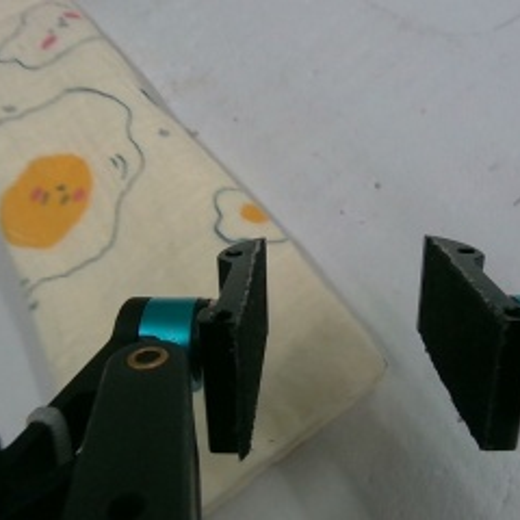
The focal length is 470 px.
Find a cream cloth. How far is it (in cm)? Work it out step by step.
Position in the image: (120, 209)
Edge pixels: (26, 298), (198, 147)
Apparent size = √((198 - 26)² + (298 - 147)²) = 229 px
Physical size ≈ 8.1 cm
Depth = focal length · physical size / apparent size = 470 · 8.1 / 229 = 16.6 cm
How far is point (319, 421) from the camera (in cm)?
12.3
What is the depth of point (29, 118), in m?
0.206
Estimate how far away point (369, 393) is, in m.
0.124
